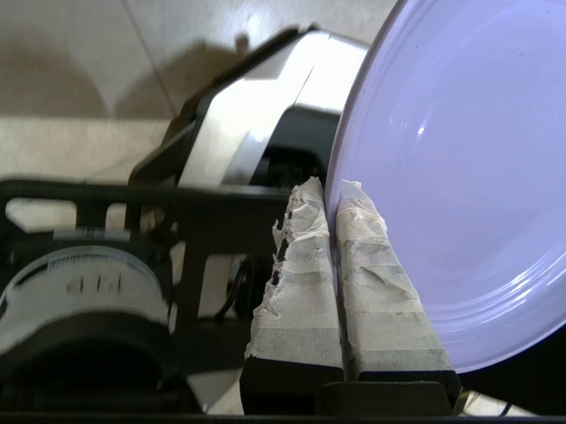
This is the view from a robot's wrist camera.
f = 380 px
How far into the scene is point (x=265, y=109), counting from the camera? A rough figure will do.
I'd estimate 0.47 metres.
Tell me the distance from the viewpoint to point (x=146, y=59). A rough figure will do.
About 0.62 metres from the camera.
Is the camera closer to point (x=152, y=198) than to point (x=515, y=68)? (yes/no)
no
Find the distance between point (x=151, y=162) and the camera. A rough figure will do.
It's about 0.47 metres away.
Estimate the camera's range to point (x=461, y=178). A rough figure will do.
I'd say 0.17 metres.
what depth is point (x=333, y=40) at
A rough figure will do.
0.47 metres, roughly.
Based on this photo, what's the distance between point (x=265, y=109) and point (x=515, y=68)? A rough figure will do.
Approximately 0.34 metres.
